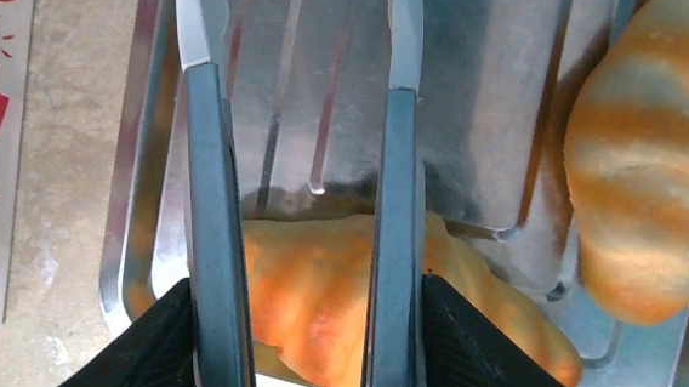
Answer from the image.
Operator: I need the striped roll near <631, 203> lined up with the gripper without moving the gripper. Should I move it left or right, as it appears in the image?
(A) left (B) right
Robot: A
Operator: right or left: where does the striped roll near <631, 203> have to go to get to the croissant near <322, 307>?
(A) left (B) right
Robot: A
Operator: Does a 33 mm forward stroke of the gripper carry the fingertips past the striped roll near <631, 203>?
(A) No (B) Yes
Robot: A
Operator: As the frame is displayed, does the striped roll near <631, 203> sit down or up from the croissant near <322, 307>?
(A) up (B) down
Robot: A
